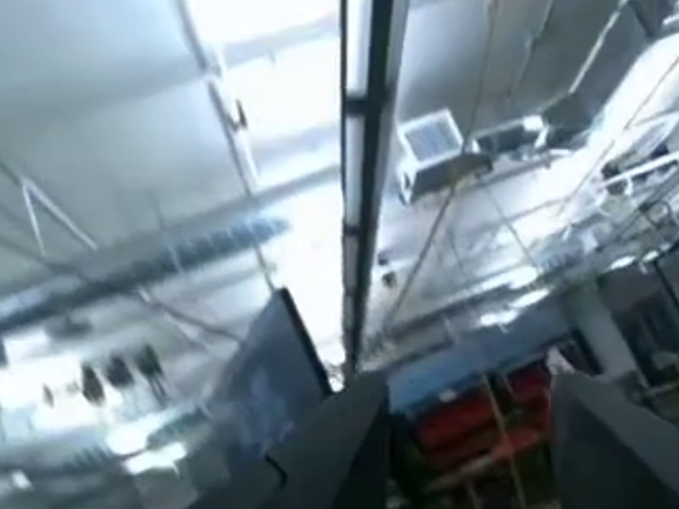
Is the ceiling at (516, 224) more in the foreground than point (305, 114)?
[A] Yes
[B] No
B

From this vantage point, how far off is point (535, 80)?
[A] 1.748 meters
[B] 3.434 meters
B

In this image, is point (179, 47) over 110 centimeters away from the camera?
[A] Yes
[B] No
A

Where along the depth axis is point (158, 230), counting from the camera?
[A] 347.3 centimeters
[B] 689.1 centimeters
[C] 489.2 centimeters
A

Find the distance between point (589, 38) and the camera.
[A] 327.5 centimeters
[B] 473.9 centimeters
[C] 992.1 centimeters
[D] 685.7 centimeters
A

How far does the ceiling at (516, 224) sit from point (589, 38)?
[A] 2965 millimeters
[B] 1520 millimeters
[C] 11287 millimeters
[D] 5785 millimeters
B

